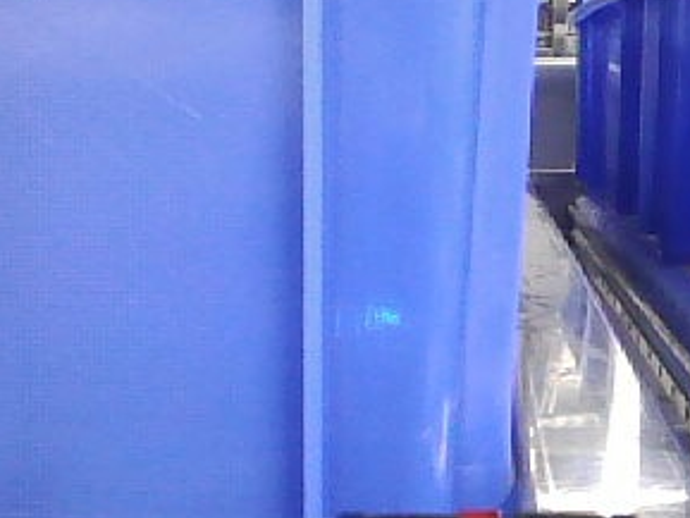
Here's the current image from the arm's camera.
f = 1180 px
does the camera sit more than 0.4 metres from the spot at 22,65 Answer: No
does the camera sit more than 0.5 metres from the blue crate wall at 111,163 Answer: No
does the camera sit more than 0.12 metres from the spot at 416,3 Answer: Yes
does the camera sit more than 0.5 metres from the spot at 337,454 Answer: No
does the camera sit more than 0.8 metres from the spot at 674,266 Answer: No
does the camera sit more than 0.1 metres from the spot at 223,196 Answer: Yes
